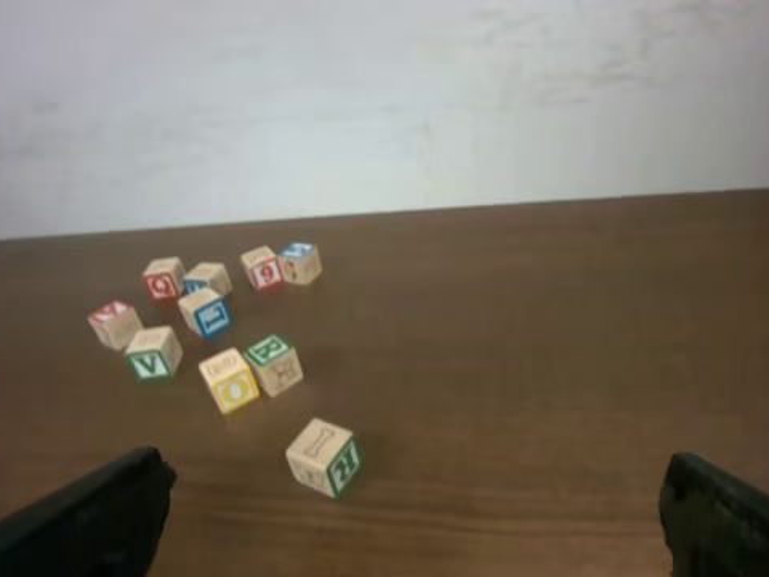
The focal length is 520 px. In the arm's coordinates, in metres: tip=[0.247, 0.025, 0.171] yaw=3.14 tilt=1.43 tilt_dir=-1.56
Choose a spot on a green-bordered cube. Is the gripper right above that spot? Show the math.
Green-bordered cube: at (326, 457)
Spot straight below the gripper: below the image
Offset right in the image ≈ -0.071 m
Offset up in the image ≈ 0.138 m
Image right, in the arm's axes = (cos(yaw), sin(yaw)) = (cos(3.14), sin(3.14)) = (-1.000, 0.002)
Image up, in the arm's axes = (-sin(yaw), cos(yaw)) = (-0.002, -1.000)
Move = offset right × image right + offset up × image up = -0.071 × (-1.000, 0.002) + 0.138 × (-0.002, -1.000) = (0.071, -0.138) m
Target = tip + move = (0.247, 0.025) + (0.071, -0.138) = (0.318, -0.113) m
Length of the move = √(0.071² + (-0.138)²) = 0.155 m
Lined up (within 0.02 m)? 0.155 ≥ 0.02, so no
